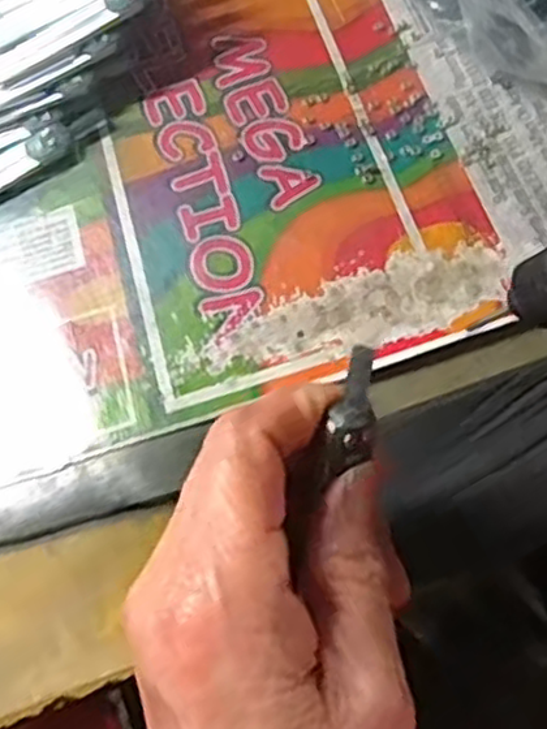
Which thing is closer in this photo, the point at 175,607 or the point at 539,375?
the point at 175,607

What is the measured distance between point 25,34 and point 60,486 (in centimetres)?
18.3

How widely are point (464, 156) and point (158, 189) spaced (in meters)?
0.124

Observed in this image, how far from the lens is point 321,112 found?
32.8 cm

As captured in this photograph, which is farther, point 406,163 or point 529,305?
point 406,163

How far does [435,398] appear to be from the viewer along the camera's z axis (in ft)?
0.935

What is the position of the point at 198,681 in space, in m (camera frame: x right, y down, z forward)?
(-0.015, 0.063, 0.179)

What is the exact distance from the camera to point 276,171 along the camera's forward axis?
320 mm

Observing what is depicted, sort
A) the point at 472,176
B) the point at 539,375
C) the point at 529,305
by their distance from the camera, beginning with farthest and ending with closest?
the point at 472,176 > the point at 539,375 > the point at 529,305

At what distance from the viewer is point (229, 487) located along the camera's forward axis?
0.192 m

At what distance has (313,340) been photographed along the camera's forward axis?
29.5 cm

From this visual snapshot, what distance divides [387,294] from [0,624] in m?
0.168

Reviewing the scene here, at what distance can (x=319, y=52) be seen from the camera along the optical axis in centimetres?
33.6

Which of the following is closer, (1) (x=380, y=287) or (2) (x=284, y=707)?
(2) (x=284, y=707)

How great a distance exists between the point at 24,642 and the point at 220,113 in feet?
0.678

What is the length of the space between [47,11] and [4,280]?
11.4 cm

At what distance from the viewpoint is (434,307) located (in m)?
0.294

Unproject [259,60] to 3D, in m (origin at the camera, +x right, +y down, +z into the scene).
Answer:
(-0.006, -0.133, 0.339)

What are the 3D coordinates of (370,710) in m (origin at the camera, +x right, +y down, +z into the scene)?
(0.021, 0.072, 0.187)

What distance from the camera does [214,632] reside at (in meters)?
0.179

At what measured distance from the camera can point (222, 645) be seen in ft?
0.585

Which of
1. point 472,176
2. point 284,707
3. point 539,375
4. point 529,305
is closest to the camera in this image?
point 284,707

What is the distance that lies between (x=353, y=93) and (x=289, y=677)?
233 mm
